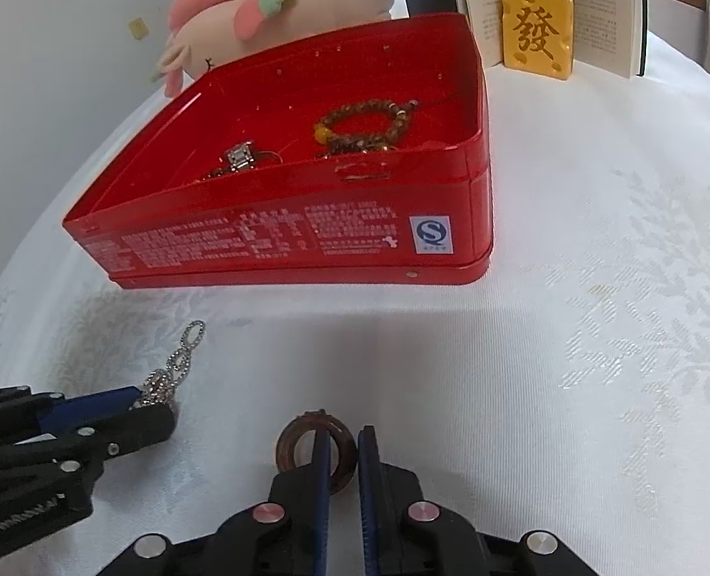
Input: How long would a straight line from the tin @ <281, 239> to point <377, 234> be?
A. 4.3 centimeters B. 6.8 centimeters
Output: A
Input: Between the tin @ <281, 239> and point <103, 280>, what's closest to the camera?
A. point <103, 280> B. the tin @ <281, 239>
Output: B
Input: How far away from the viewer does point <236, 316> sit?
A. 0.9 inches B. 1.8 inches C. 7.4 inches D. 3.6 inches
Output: C
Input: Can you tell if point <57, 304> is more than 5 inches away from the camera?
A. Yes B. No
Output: A
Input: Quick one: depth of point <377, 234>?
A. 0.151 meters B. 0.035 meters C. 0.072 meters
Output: A
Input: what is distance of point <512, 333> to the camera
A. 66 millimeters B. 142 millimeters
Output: B
